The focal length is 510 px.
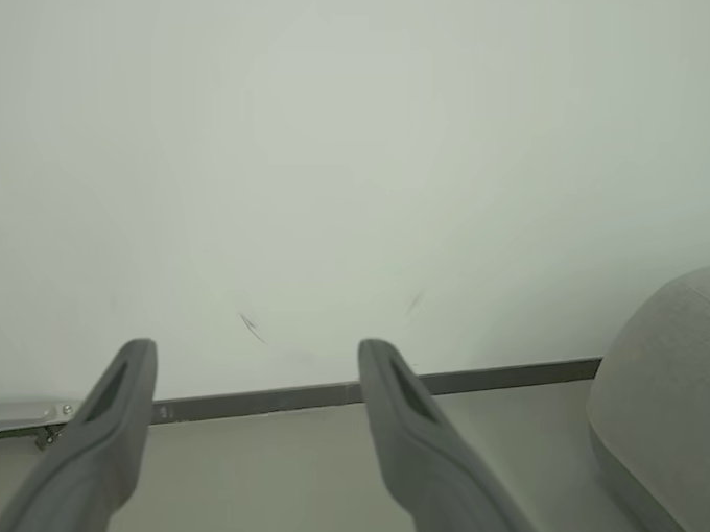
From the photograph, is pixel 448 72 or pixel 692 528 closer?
pixel 692 528

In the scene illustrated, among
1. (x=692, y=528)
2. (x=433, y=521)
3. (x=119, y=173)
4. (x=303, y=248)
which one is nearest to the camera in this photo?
(x=433, y=521)

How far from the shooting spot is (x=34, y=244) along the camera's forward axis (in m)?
0.670

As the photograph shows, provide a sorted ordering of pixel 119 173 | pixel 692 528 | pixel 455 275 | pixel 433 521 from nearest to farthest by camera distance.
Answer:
pixel 433 521 < pixel 692 528 < pixel 119 173 < pixel 455 275

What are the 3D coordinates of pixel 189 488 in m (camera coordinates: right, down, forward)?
(-0.246, 0.336, 0.705)

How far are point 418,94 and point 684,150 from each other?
1.480 ft

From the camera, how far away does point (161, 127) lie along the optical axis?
0.666m

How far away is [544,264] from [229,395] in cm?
58.1

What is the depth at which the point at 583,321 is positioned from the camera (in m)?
0.980

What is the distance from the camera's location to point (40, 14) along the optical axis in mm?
582

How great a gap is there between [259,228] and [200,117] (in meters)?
0.176

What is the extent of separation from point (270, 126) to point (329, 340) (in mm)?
362

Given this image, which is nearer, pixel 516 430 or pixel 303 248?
pixel 303 248

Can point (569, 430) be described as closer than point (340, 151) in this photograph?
No

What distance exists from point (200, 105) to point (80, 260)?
11.23 inches

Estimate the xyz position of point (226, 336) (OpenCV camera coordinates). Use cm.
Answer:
(-21.1, 11.5, 80.6)

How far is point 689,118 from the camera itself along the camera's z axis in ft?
2.820

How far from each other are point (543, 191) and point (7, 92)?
778mm

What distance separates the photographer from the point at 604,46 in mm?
778

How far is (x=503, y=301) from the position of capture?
91.6cm

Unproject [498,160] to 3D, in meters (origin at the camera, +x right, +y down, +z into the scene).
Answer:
(0.208, -0.155, 0.809)

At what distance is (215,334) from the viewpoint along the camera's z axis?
80.0 cm

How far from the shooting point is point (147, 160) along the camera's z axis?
0.675m
